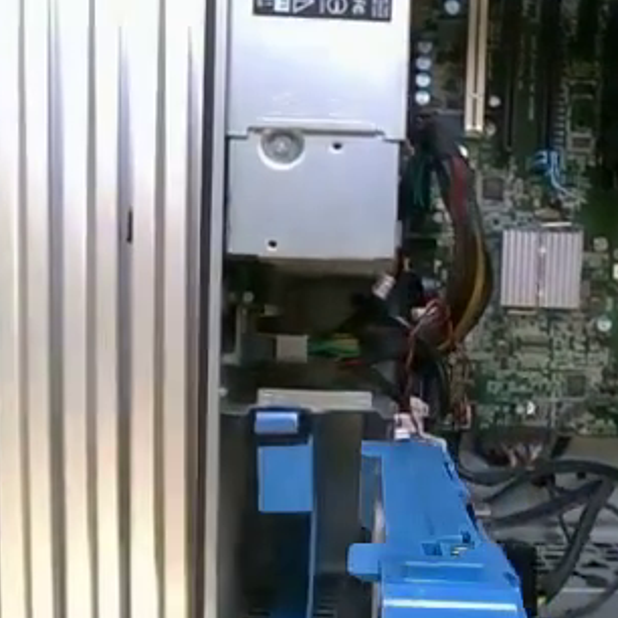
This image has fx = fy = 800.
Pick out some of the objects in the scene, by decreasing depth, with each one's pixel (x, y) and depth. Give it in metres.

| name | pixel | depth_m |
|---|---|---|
| black cable | [560, 503] | 0.466 |
| black cable | [483, 477] | 0.462 |
| ribbed aluminum panel | [540, 269] | 0.446 |

